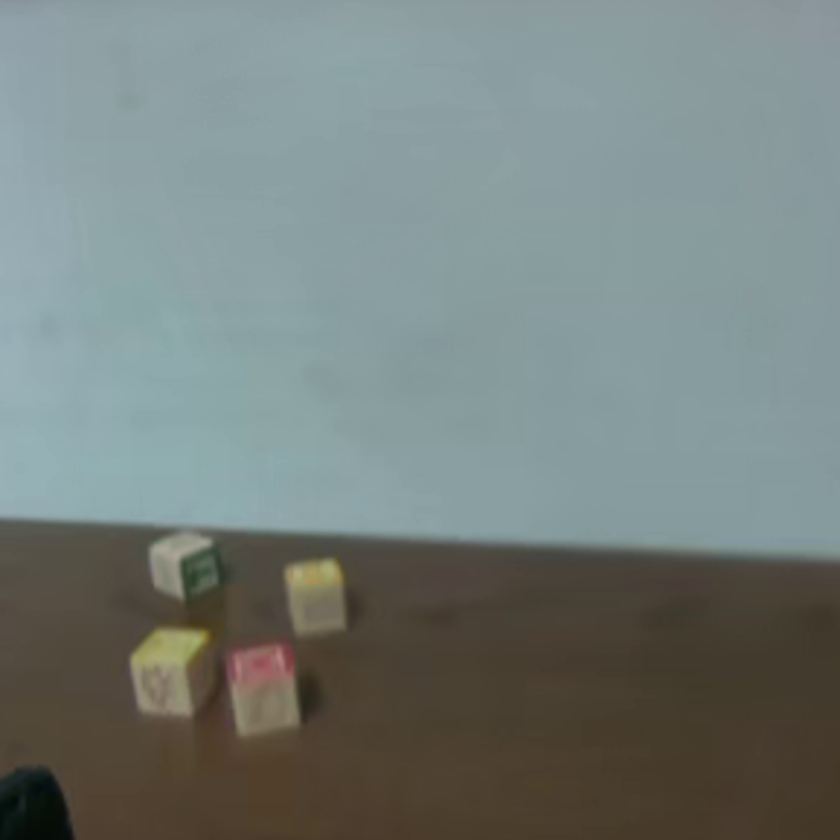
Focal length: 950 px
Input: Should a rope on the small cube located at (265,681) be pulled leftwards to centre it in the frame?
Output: no
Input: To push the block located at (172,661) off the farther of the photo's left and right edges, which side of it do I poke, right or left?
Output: left
